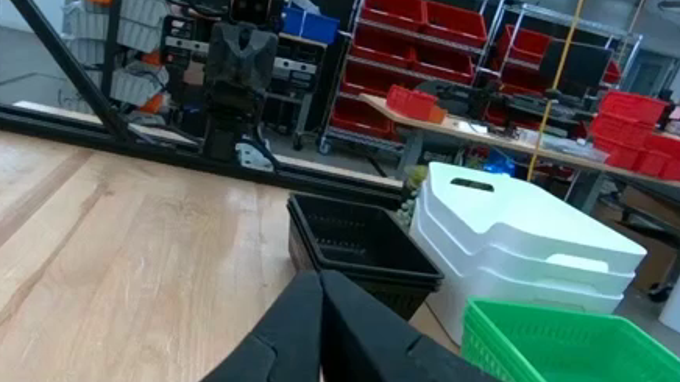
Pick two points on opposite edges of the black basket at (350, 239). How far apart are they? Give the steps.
Actual size ~ 14.8 cm
Opposite edges: (290, 215), (438, 284)
Apparent size = sqrt((438 - 290)**2 + (284 - 215)**2) = 163 px
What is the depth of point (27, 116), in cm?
72.8
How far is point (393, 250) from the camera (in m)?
0.50
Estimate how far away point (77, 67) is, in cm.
67.0
